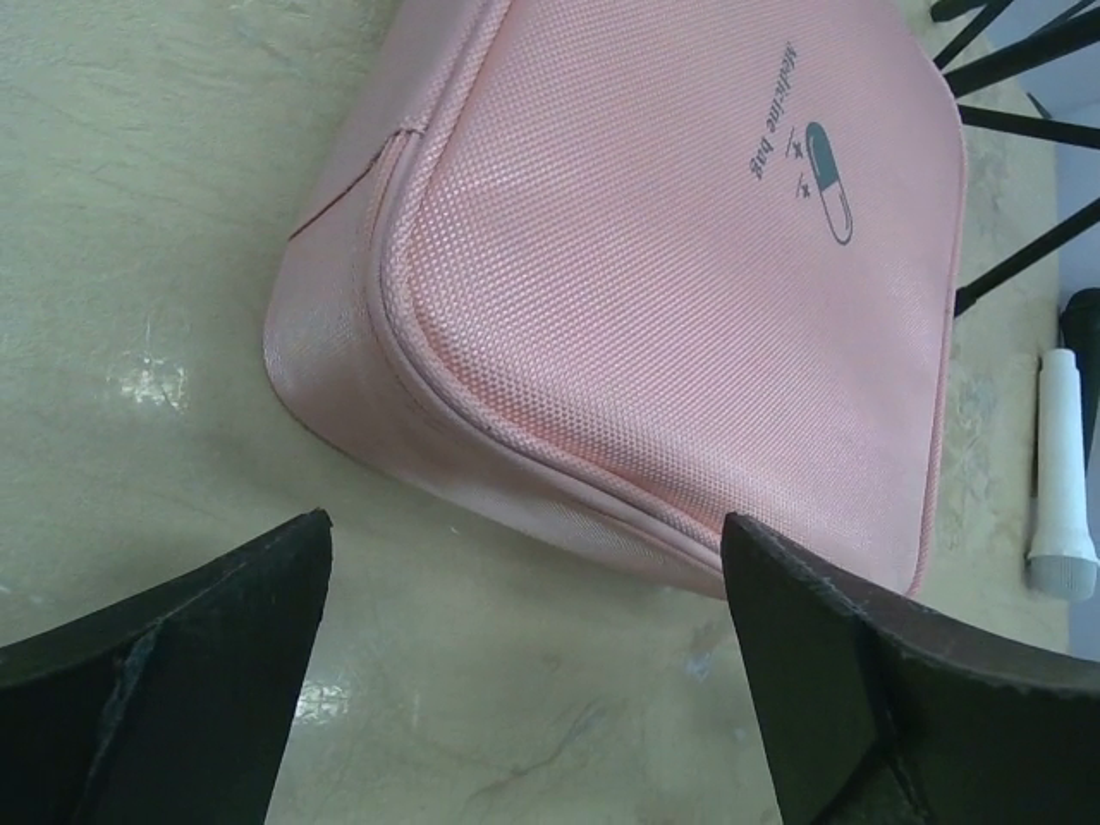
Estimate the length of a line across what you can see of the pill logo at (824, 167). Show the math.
Actual size: about 3.9 cm
Edge pixels: (810, 122), (847, 241)
Size in the image = sqrt((847 - 810)^2 + (241 - 122)^2) = 125 px
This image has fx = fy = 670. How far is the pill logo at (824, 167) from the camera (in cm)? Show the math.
Distance from the camera = focal length * actual size / size in the image = 670 * 3.9 / 125 = 20.9 cm
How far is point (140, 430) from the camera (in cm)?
17.5
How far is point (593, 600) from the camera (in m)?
0.269
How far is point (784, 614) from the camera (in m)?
0.108
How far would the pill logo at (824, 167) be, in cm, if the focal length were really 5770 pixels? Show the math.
Distance from the camera = focal length * actual size / size in the image = 5770 * 3.9 / 125 = 180.0 cm
